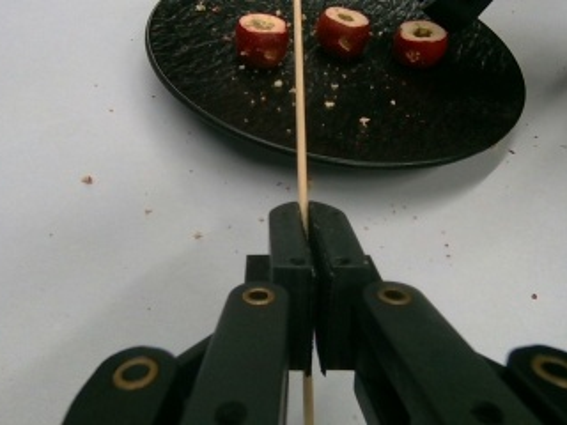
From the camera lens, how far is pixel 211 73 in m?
0.196

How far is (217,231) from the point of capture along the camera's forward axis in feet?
0.507

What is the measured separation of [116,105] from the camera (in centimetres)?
19.4

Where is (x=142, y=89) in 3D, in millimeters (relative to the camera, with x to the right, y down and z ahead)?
(-76, -66, 204)

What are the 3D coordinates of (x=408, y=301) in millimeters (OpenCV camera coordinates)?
(22, 16, 69)

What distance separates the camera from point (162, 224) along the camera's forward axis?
0.153 m

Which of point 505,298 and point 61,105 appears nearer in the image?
point 505,298

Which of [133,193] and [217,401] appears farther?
[133,193]

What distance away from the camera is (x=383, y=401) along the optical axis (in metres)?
0.067

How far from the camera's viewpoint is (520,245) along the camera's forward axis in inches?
6.70

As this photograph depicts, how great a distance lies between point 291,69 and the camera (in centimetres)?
21.5

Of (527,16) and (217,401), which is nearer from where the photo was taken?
(217,401)

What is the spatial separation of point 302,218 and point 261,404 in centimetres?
5.7

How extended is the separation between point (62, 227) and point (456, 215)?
0.167m

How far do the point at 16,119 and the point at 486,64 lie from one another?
0.833 feet

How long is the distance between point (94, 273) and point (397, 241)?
0.120 m

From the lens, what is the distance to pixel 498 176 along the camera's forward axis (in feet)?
0.644

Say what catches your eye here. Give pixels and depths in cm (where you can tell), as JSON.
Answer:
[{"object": "plate", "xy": [420, 114], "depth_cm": 20.1}, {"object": "skewer", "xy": [298, 107]}]
